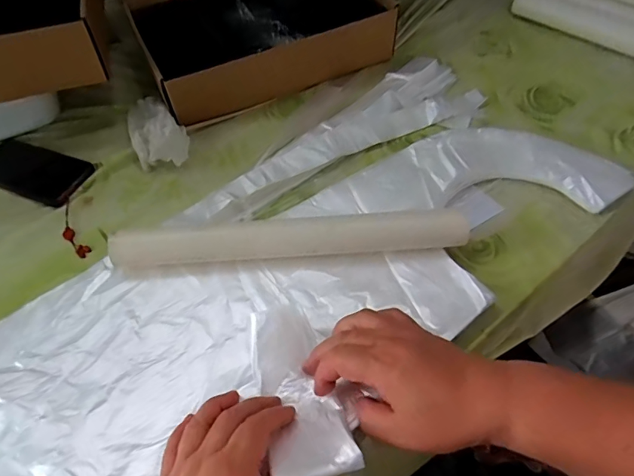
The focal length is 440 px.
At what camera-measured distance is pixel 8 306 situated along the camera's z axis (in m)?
0.465

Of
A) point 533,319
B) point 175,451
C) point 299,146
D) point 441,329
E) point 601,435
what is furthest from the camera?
point 533,319

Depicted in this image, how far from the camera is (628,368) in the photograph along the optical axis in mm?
844

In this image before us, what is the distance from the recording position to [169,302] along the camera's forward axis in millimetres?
440

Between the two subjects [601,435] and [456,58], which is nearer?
[601,435]

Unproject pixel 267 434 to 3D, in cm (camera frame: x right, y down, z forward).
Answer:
(-3.7, 14.6, 32.8)

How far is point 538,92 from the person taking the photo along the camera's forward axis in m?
0.648

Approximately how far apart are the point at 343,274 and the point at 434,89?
0.351 meters

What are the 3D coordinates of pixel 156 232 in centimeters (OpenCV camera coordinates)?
(-16.6, -0.5, 44.3)

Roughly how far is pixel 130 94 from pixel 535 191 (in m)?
0.601

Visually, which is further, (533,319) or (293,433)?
(533,319)

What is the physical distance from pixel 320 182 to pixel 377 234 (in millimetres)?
144

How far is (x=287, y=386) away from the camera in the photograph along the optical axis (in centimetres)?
39.0

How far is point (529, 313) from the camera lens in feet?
2.056

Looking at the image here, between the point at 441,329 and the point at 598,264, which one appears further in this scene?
the point at 598,264

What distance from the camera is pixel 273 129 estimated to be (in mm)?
623

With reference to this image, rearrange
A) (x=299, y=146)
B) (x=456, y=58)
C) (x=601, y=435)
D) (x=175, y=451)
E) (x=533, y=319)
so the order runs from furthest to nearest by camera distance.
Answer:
(x=456, y=58), (x=533, y=319), (x=299, y=146), (x=175, y=451), (x=601, y=435)

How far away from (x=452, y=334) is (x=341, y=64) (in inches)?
17.24

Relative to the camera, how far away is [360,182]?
523 mm

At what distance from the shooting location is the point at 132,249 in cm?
43.9

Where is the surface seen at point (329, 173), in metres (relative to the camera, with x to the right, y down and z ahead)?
(0.015, -0.081, 0.562)

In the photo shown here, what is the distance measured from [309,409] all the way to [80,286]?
0.273 metres

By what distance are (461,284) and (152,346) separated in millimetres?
301
